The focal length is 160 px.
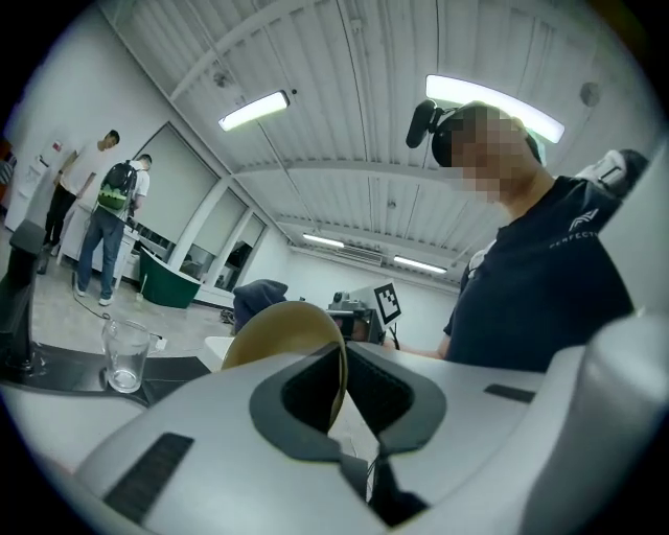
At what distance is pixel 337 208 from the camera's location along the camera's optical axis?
309.4 cm

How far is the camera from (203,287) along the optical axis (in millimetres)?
2812

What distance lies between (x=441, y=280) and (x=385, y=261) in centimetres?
171.0

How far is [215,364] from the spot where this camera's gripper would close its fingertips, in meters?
0.950

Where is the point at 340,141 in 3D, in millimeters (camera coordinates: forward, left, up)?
(1698, -44, 1604)

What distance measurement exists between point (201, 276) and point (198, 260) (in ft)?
1.256

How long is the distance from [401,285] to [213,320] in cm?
459.4

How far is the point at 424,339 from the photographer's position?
12.294 feet

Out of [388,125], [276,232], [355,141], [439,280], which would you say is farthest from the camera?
[276,232]

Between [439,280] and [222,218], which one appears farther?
[439,280]

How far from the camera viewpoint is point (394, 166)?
1.738m

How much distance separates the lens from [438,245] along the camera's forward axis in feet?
9.497

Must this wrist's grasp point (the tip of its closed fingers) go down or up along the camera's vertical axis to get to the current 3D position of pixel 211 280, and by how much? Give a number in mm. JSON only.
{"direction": "down", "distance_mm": 252}

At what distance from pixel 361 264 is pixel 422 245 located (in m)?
1.854

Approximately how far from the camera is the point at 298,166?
2.177 m

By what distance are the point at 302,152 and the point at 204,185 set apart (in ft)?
7.210

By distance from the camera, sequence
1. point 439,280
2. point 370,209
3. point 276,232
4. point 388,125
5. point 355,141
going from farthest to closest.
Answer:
point 276,232 > point 439,280 > point 370,209 > point 355,141 > point 388,125

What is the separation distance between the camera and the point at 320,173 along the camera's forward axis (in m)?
2.140

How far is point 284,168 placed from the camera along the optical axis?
219.4 centimetres

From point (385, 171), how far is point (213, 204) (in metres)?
3.289

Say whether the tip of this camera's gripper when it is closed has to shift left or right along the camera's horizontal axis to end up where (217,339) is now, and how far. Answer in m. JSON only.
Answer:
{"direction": "left", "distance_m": 0.777}

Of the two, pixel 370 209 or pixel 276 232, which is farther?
pixel 276 232

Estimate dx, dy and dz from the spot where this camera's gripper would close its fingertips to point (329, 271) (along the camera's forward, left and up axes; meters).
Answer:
(4.865, 0.228, -0.072)

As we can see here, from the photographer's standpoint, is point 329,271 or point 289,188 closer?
point 289,188

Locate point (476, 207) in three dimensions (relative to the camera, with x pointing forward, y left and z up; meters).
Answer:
(1.740, -1.990, 0.857)

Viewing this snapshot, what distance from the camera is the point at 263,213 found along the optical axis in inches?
157.47

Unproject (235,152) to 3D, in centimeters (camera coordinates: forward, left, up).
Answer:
(227.8, 190.2, 217.7)
